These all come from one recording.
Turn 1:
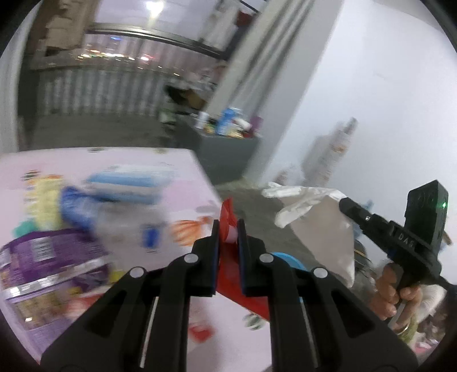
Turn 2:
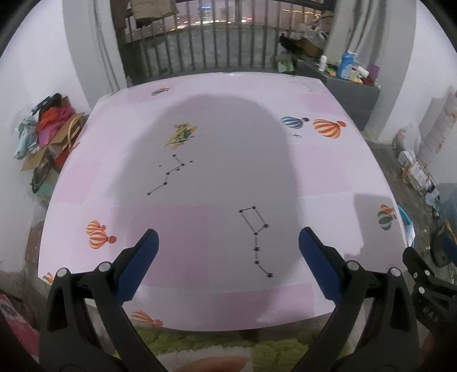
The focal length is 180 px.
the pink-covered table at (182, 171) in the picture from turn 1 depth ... 456 mm
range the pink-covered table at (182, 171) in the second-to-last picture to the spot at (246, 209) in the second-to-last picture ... 828 mm
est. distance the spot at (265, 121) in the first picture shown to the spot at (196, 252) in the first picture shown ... 1438 mm
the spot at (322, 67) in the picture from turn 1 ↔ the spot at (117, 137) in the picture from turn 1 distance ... 1838 mm
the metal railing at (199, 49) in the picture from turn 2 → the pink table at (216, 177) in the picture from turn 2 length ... 2207 mm
